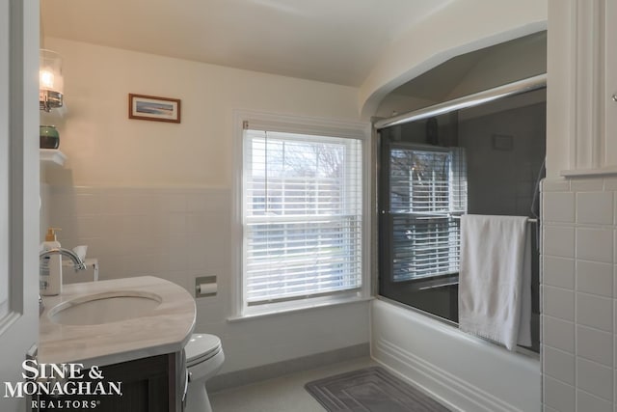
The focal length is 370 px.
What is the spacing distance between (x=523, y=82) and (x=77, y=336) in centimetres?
208

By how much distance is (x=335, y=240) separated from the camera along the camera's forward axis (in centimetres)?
274

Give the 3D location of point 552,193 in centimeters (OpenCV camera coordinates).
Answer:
(87, -4, 131)

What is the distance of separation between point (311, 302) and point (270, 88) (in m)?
1.54

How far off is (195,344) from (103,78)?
1.55 metres

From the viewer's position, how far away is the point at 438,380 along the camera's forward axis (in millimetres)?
2256

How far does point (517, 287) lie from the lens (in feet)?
5.95

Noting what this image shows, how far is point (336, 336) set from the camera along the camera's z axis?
272 cm

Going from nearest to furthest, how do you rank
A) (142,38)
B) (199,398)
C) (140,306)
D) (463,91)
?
(140,306) < (199,398) < (142,38) < (463,91)

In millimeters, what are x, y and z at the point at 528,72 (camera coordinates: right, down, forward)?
(1490, -900, 2477)

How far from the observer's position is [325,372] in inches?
101

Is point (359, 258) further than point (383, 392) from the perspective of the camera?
Yes

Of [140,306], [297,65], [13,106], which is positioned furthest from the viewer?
[297,65]

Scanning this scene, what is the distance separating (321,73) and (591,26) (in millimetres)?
1660

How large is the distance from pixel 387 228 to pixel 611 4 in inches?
73.4

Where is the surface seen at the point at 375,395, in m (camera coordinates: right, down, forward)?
(0.42, 1.18, 2.28)

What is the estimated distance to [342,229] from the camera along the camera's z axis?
2771 mm

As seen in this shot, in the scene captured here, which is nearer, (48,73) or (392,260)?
(48,73)

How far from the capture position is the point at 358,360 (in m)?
2.76

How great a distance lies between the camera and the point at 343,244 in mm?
2775

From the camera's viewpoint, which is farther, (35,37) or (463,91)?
(463,91)

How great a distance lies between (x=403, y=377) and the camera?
2490mm

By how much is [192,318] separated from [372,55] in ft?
6.89
